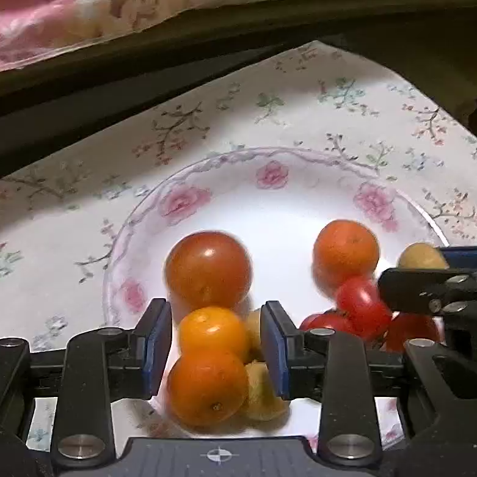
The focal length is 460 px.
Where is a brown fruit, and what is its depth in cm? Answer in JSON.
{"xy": [207, 269], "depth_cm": 20.2}
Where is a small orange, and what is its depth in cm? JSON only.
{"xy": [207, 382], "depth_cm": 16.1}
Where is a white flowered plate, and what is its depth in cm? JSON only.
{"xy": [272, 200], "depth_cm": 26.9}
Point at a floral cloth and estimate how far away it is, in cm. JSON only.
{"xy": [14, 261], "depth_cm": 24.5}
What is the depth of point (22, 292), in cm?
23.2
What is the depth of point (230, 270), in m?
0.20
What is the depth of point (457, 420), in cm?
6.1
